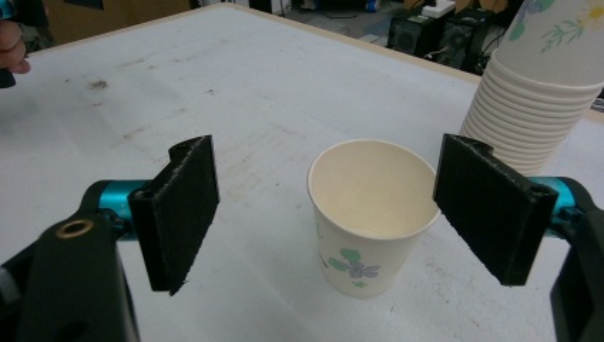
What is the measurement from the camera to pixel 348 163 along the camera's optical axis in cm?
19.4

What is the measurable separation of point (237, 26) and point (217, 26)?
0.038 metres

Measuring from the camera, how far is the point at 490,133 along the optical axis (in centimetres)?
23.9

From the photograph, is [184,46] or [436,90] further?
[184,46]

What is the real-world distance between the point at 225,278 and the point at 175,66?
1.177ft

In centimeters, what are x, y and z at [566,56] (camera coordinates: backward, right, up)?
(-18.7, 16.1, 6.9)

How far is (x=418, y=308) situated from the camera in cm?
19.5

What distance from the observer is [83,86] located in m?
0.412

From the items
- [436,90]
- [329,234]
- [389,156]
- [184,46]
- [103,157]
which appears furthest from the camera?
[184,46]

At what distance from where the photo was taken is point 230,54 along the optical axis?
1.581 feet

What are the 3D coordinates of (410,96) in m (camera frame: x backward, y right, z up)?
(-0.385, 0.136, 0.093)

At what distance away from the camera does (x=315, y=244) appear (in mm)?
230

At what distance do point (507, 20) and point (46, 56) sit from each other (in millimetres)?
2936

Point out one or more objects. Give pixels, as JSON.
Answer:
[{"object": "cup", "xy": [372, 214]}]

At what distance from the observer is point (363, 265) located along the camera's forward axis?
164 mm

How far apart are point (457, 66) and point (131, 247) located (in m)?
1.801

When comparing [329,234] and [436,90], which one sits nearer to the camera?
[329,234]

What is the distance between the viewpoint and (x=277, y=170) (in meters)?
0.289
